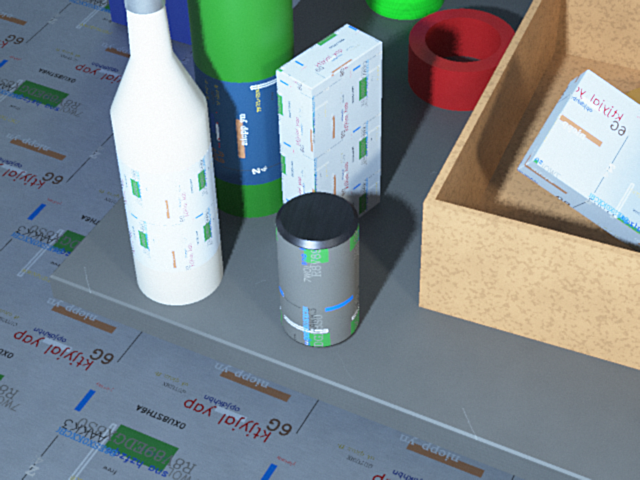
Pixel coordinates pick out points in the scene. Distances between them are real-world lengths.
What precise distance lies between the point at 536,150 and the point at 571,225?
0.15m

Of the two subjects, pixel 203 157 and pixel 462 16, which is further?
pixel 462 16

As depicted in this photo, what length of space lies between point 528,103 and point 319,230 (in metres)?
0.39

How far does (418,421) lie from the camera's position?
1.10 metres

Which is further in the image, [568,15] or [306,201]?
[568,15]

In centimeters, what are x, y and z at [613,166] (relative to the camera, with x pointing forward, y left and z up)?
(112.5, -23.9, 6.0)

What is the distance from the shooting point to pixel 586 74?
3.713ft

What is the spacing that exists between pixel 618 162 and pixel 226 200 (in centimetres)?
35.7

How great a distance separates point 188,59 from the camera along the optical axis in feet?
8.34

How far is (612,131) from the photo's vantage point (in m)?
1.13

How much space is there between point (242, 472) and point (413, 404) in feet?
2.62

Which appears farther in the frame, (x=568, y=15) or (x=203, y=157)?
(x=568, y=15)

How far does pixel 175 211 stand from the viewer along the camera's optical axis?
44.01 inches

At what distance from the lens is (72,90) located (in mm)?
2481

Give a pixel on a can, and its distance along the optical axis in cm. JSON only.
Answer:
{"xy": [318, 268], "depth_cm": 108.5}

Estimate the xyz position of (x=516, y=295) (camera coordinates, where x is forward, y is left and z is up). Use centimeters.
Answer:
(113.0, -16.0, -4.5)

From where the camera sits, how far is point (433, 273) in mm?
1152

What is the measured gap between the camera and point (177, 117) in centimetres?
106.3
